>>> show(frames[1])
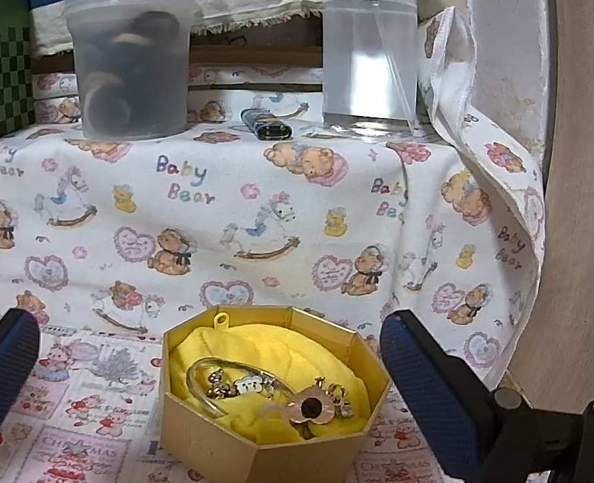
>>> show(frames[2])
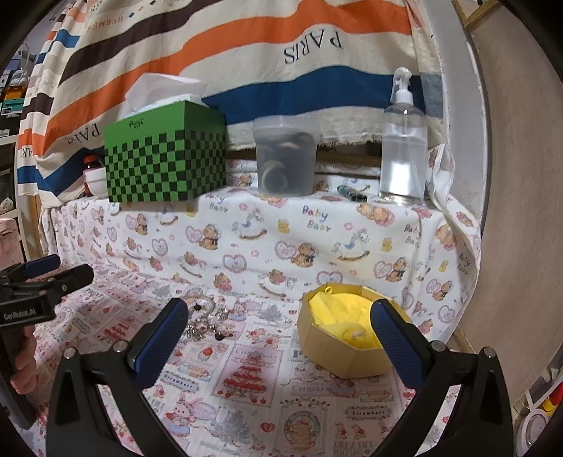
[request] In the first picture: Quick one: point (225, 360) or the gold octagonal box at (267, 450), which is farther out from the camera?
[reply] point (225, 360)
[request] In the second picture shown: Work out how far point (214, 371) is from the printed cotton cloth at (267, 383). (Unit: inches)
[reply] 2.1
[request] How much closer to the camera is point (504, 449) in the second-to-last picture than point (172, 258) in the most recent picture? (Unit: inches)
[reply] 9.8
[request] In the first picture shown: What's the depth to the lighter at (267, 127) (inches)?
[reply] 9.6
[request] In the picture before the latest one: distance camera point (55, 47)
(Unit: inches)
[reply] 10.5
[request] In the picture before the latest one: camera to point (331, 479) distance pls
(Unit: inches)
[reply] 6.7
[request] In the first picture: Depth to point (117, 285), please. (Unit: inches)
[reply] 10.1
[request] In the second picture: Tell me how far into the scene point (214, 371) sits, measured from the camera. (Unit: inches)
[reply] 6.7
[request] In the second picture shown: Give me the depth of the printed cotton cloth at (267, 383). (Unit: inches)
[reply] 6.4
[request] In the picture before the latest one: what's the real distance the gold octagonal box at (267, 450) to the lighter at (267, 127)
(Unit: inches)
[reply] 7.2
